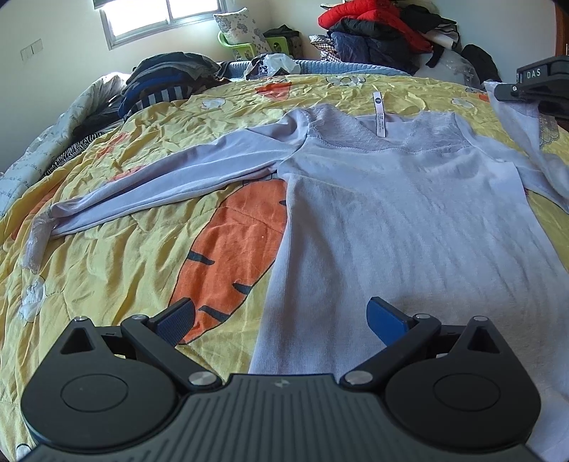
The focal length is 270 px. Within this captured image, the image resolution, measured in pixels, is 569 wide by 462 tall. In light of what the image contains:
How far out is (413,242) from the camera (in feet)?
0.65

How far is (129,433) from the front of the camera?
0.115 feet

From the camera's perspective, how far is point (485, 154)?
272 mm

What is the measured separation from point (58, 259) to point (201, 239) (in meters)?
0.21

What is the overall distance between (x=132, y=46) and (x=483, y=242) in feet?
7.60

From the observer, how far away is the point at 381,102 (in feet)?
1.20

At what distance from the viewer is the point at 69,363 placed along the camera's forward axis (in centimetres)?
4.9

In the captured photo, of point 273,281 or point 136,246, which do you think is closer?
point 273,281

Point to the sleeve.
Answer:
(523, 142)

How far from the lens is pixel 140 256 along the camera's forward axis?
23.4cm

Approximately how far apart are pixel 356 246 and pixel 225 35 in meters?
2.22

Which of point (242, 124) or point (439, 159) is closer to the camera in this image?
point (439, 159)

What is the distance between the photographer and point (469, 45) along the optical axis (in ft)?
3.75

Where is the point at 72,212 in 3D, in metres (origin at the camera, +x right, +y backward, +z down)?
(-0.295, -0.289, -0.034)

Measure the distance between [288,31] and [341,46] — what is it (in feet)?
4.06

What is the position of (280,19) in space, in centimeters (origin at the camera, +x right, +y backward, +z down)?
(-1.6, -206.4, -222.6)

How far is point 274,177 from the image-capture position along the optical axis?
0.29 m

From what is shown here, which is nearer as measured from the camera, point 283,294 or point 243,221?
point 283,294

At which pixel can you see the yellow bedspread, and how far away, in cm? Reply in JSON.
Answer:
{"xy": [125, 270], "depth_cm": 22.3}
